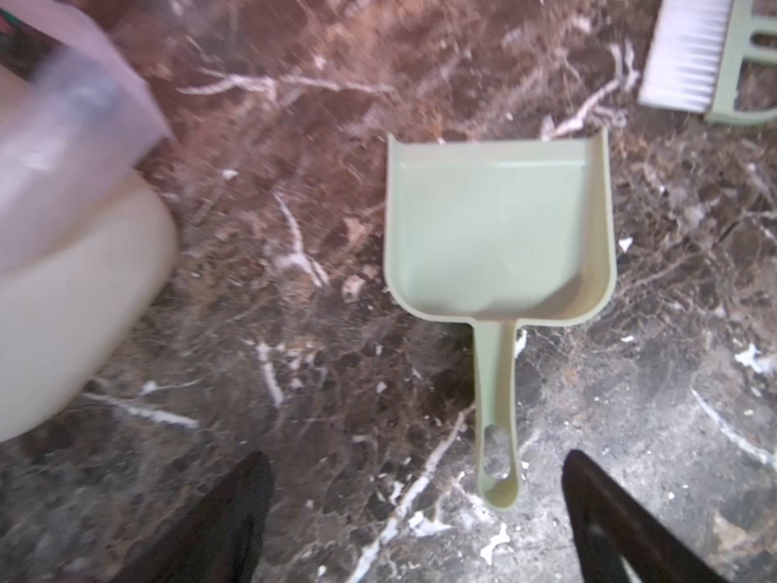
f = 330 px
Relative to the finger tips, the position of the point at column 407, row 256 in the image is higher.
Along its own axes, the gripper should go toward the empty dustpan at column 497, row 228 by 0.05 meters to the right and 0.03 meters up.
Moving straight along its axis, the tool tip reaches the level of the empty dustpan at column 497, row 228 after 0.13 meters.
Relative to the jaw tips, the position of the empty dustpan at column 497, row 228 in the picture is higher.
